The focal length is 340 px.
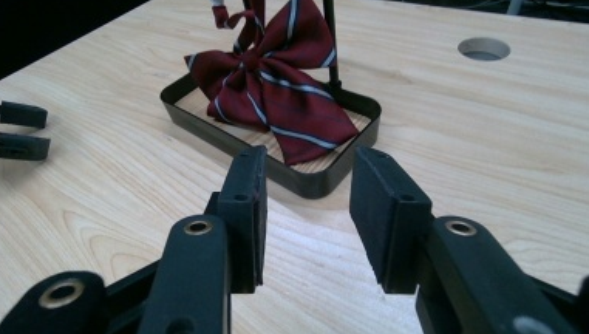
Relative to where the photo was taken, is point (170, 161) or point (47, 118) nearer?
point (170, 161)

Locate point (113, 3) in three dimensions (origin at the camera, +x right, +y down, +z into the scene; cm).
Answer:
(-51.5, -46.5, 92.5)

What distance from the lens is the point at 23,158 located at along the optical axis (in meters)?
0.31

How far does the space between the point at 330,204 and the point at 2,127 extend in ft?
1.27

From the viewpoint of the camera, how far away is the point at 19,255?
0.25 meters

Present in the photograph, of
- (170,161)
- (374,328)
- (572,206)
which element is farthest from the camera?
(170,161)

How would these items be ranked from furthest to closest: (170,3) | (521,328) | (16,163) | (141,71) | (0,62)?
(0,62) → (170,3) → (141,71) → (16,163) → (521,328)

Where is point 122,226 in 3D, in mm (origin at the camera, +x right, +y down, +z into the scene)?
(-134, 46, 257)

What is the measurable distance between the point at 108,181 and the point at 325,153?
0.19m

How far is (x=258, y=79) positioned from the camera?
0.27 meters

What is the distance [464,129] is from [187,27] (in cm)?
40.9

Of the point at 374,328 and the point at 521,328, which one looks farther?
the point at 374,328

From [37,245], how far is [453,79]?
39.2 centimetres

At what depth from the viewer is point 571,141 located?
262mm

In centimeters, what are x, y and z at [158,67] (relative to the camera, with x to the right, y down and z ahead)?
(-17.4, -12.8, 42.1)

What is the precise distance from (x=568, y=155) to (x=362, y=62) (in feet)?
0.66

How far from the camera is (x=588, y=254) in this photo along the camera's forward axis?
0.670ft

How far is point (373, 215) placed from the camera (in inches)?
3.42

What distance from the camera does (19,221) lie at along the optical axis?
0.898ft

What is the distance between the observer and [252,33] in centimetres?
25.8

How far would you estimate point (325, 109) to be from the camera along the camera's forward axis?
0.25 metres

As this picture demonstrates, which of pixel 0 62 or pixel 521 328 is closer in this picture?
pixel 521 328

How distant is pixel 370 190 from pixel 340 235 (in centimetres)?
14.7
